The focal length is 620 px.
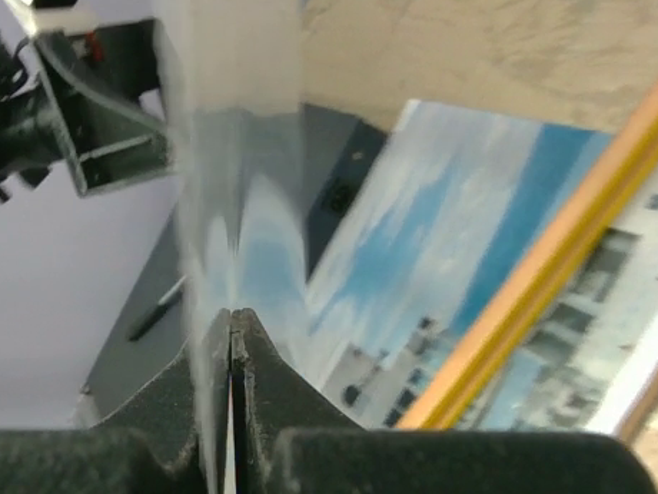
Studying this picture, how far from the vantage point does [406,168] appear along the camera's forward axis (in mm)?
545

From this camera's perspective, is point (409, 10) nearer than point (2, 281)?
Yes

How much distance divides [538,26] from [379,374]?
0.293 m

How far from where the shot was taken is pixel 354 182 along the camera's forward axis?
0.572 meters

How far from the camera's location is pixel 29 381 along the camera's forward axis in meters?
0.825

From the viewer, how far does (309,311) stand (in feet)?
1.846

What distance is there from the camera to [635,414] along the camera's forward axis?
0.342 metres

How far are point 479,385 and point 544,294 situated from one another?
69 millimetres

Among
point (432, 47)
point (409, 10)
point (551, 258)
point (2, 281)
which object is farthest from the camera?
point (2, 281)

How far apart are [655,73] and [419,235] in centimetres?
18.5

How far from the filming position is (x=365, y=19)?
0.698 metres

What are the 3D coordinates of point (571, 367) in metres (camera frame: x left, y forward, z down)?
(-0.136, 0.375, 0.069)

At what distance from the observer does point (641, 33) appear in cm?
43.5

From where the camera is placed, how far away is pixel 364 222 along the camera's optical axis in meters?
0.559

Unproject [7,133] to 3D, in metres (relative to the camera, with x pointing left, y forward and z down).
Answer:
(0.227, 0.411, -0.080)

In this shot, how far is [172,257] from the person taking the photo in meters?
0.744

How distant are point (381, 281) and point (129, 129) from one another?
0.806ft

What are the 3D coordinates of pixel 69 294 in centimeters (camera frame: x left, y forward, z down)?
(36.0, 81.9, 6.5)

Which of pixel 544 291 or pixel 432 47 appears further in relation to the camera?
pixel 432 47

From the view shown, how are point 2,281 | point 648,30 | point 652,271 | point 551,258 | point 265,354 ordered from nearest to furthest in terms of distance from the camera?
point 265,354 < point 652,271 < point 551,258 < point 648,30 < point 2,281

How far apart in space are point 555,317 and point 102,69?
1.071ft

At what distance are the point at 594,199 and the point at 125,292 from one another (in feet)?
2.153

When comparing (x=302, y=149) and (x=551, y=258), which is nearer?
(x=551, y=258)
